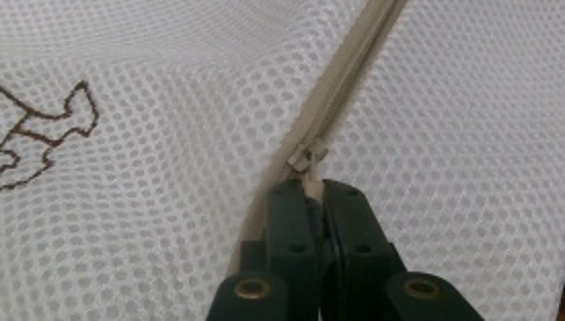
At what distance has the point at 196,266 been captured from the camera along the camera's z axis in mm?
116

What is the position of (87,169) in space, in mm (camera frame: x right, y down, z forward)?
(-63, 3, 142)

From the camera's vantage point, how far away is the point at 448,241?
12.0 centimetres

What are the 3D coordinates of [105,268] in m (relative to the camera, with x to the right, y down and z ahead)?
(-0.045, 0.027, 0.110)

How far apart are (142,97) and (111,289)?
0.079m

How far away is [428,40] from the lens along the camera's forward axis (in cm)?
16.7

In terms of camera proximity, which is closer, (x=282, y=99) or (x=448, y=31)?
(x=282, y=99)

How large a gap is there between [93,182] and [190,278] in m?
0.048

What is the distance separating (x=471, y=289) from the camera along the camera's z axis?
0.377 ft

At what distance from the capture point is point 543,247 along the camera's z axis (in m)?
0.124

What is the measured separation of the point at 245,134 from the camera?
120mm

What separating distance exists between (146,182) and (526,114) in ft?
0.435

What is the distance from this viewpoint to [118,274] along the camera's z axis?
110 mm

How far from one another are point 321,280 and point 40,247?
0.074 meters

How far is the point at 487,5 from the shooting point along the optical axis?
0.594ft

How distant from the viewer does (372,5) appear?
0.523 ft

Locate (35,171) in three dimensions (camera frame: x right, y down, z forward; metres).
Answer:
(-0.081, 0.004, 0.143)

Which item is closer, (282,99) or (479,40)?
(282,99)

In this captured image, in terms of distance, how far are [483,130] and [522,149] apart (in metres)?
0.014

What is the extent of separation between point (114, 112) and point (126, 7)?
62 millimetres
